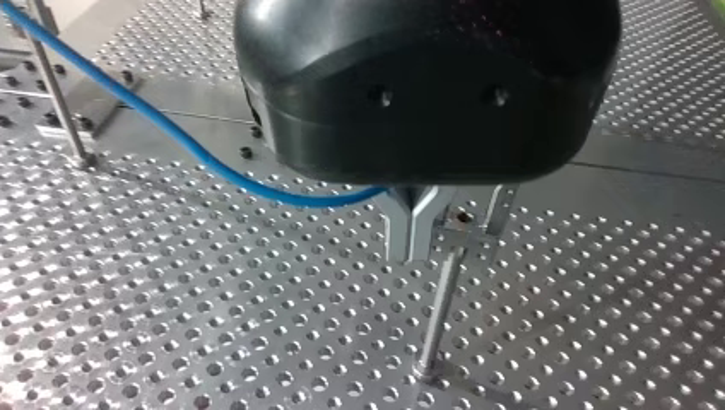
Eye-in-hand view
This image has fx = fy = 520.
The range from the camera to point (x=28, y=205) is 379 mm.
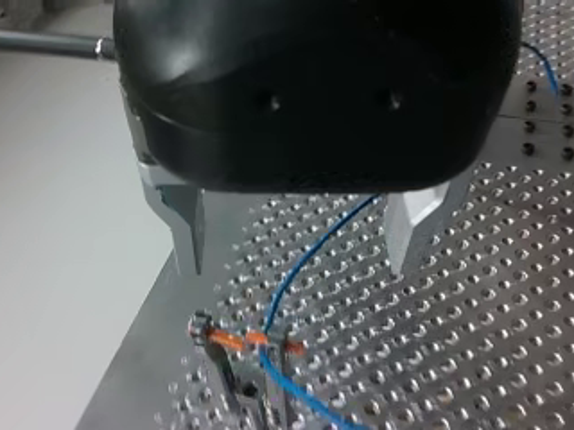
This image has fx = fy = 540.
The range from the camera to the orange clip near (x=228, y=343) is 183 mm.
